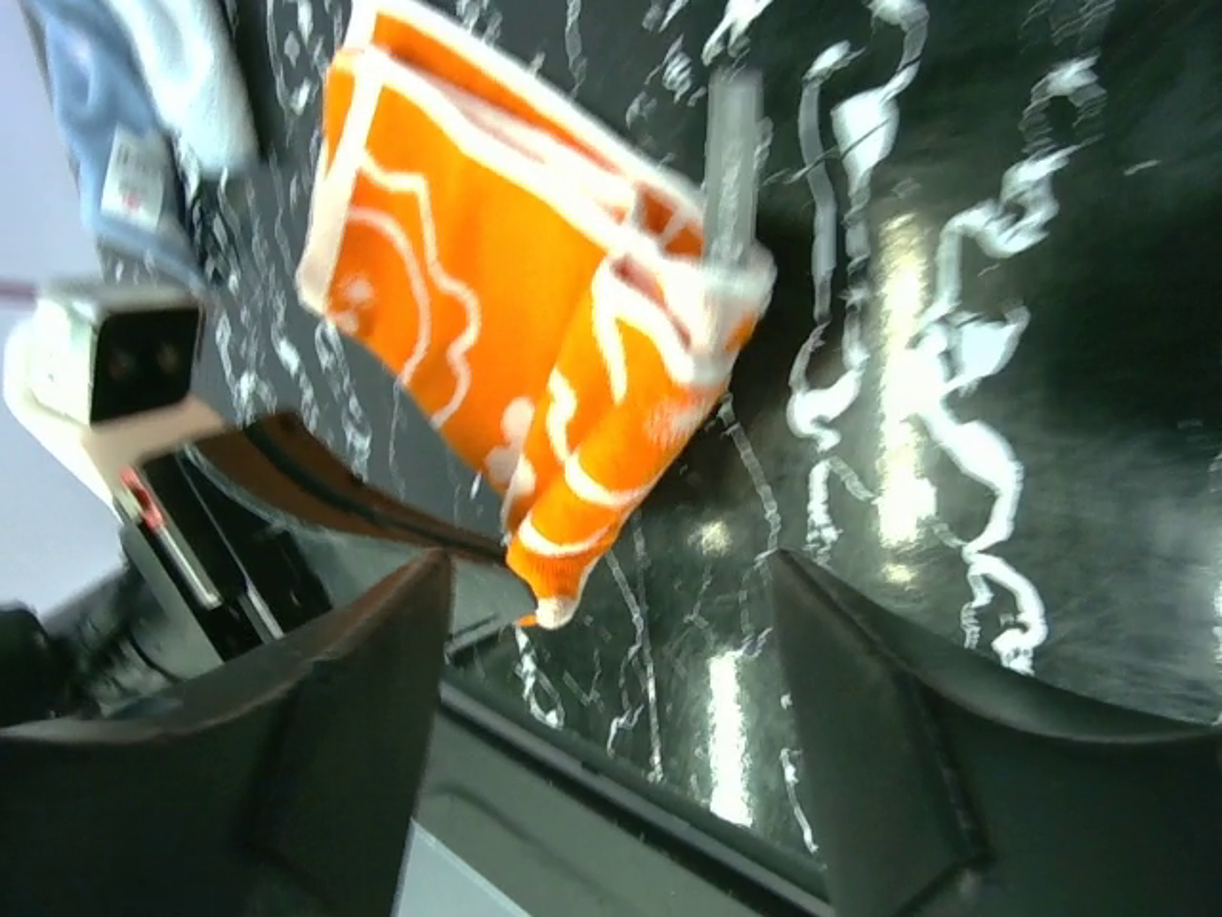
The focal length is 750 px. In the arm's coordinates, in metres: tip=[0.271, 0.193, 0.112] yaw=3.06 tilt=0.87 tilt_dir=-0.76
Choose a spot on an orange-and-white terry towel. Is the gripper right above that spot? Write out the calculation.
Orange-and-white terry towel: at (493, 243)
Going straight down, the gripper lands at: (845, 441)
Gap right in the picture ≈ -0.133 m
Gap up in the picture ≈ 0.050 m
Picture right, in the arm's axes = (cos(yaw), sin(yaw)) = (cos(3.06), sin(3.06)) = (-0.997, 0.082)
Picture up, in the arm's axes = (-sin(yaw), cos(yaw)) = (-0.082, -0.997)
Move = gap right * picture right + gap up * picture up = -0.133 * (-0.997, 0.082) + 0.050 * (-0.082, -0.997) = (0.129, -0.061) m
Target = tip + move = (0.271, 0.193) + (0.129, -0.061) = (0.400, 0.132) m
Distance to move = sqrt(0.129^2 + (-0.061)^2) = 0.143 m
Lined up (within 0.02 m)? 0.143 >= 0.02, so no
